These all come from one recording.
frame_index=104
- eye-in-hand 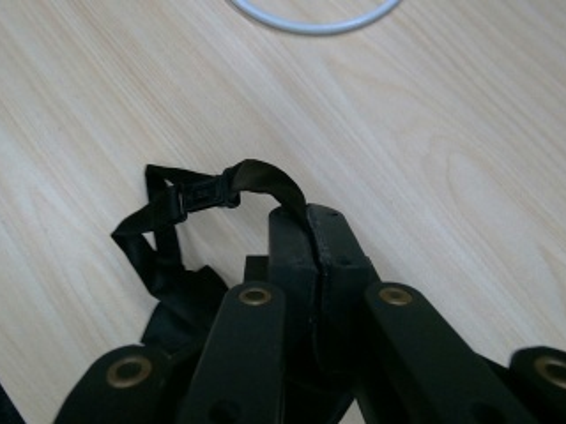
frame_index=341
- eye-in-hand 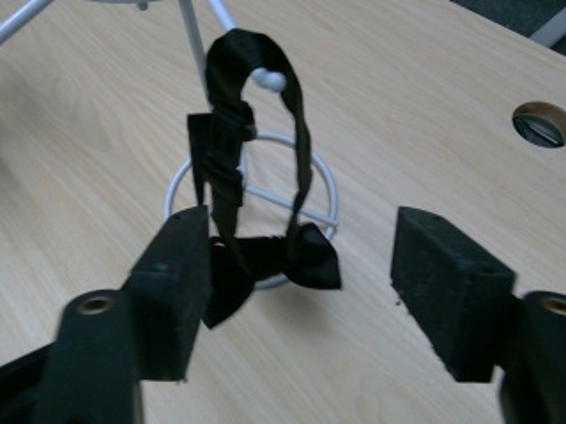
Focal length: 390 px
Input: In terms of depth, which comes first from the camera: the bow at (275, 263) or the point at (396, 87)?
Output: The bow at (275, 263)
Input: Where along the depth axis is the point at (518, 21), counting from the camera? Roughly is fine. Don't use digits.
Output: One hundred twenty-seven centimetres
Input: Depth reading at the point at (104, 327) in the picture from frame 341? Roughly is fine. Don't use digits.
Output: Six centimetres
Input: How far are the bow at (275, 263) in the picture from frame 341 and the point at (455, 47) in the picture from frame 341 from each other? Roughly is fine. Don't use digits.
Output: Twenty-nine centimetres
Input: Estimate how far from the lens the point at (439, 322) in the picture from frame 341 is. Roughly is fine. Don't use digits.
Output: Eight centimetres
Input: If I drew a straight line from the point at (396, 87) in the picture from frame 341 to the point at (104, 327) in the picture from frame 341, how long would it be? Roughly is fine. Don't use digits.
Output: Thirty-five centimetres
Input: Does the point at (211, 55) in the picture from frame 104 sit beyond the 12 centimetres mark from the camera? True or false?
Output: True
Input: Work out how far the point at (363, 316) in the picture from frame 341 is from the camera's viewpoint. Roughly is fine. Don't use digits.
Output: Twenty-six centimetres
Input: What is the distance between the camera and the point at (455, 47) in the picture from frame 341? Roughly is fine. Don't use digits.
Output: Thirty-seven centimetres
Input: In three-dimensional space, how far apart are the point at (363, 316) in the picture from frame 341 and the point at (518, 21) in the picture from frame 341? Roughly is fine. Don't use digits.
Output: One hundred forty-one centimetres
